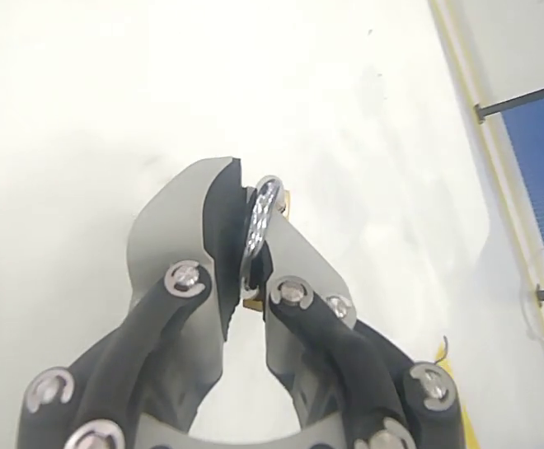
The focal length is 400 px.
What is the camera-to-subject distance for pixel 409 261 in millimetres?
391

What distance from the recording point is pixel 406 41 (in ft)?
1.507

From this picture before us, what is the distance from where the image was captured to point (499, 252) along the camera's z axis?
9.295 ft

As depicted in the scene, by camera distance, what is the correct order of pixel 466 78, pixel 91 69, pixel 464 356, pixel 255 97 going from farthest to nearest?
pixel 466 78 → pixel 464 356 → pixel 255 97 → pixel 91 69

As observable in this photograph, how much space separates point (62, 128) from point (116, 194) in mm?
37

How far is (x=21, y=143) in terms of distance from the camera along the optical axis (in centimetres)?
14.9

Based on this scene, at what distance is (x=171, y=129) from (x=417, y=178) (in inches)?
12.22

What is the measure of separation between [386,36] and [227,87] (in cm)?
26.5

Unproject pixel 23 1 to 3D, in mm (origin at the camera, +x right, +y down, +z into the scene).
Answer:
(-106, -95, 153)

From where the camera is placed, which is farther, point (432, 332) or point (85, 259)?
point (432, 332)

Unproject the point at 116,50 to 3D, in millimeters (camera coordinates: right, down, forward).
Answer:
(-76, -85, 182)

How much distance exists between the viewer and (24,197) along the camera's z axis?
0.148m

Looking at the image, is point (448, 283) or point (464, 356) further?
point (464, 356)

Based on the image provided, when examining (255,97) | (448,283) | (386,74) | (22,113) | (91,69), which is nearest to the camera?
(22,113)

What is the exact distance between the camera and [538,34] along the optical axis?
2364mm

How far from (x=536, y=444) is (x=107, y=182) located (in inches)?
140.14

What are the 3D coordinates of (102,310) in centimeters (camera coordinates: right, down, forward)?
(-7.2, 3.7, 16.6)

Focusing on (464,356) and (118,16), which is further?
(464,356)

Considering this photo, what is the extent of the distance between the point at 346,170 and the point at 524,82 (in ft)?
9.381

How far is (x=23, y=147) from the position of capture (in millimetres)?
149

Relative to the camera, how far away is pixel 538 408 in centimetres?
291.3

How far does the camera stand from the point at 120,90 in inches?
7.18

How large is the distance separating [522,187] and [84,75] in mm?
3236
